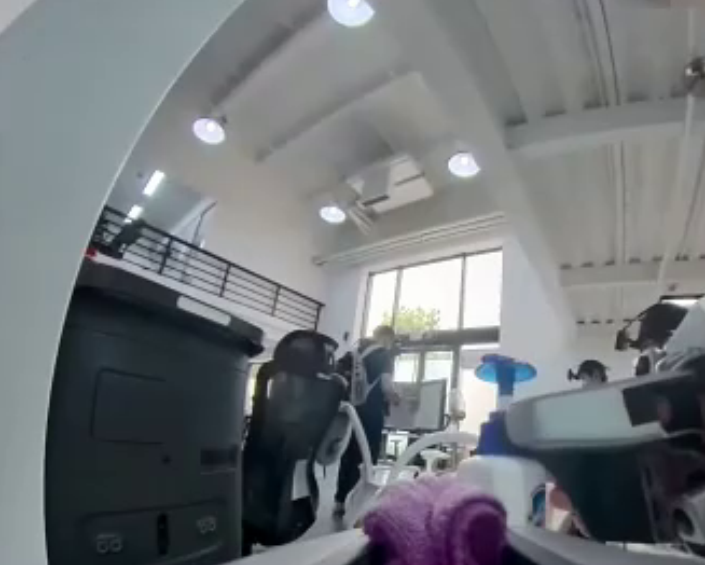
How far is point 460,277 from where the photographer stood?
5.917 meters

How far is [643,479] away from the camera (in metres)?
0.112

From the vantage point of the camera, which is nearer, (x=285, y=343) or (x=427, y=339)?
(x=285, y=343)

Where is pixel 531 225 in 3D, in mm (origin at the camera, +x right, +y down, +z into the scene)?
(1296, -482, 2241)

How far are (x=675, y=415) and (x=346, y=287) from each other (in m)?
7.427

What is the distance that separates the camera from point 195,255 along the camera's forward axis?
6043 millimetres

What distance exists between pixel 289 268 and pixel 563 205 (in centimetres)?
586.2

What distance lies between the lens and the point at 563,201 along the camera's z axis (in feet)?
7.397

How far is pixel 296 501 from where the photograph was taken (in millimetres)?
1082

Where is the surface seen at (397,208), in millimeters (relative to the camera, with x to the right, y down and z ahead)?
(879, -1522, 6728)

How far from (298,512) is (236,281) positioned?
5.787m

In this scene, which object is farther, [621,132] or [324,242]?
[324,242]

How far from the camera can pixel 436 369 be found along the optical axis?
224.34 inches

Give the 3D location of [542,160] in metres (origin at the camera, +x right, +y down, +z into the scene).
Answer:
(1.217, -0.888, 1.988)

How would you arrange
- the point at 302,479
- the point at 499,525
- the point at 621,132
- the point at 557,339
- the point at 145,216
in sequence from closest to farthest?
the point at 499,525, the point at 302,479, the point at 621,132, the point at 557,339, the point at 145,216

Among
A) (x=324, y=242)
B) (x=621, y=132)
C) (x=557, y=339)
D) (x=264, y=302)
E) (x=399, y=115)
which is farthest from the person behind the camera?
(x=324, y=242)

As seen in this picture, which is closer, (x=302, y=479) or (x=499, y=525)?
(x=499, y=525)

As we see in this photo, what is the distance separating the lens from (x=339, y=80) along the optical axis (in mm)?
4878

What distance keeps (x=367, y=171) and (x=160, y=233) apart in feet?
12.153

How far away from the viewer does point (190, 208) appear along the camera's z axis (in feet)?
20.282

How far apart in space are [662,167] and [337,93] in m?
4.606

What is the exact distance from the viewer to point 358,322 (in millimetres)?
6977

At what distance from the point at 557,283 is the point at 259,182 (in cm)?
578.1
